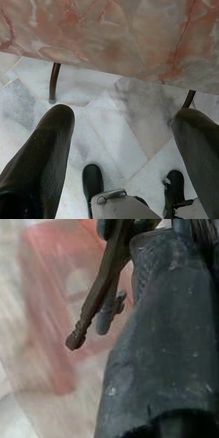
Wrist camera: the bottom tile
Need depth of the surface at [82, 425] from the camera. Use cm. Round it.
Estimated at 37 centimetres.
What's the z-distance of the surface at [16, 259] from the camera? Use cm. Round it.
That's 34 centimetres.
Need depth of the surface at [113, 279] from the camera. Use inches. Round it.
Somewhere near 5 inches.
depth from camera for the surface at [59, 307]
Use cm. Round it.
The surface at [59, 307] sits about 28 centimetres away.
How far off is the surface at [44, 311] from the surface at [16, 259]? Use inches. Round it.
About 2 inches, straight-line.
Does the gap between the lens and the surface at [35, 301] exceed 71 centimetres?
No.
